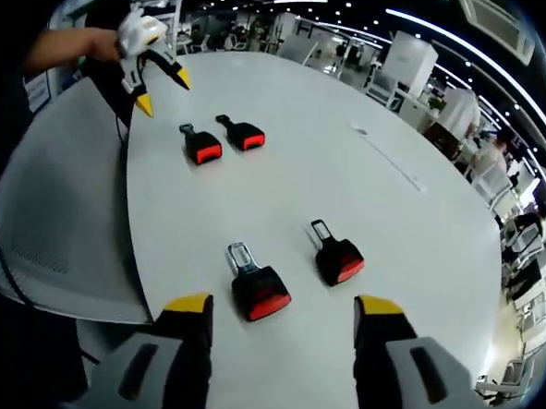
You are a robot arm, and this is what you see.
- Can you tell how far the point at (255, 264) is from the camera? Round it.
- That's 21 centimeters.
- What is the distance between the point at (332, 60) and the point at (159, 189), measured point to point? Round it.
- That's roughly 517 centimeters.
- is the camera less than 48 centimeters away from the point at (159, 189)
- Yep.
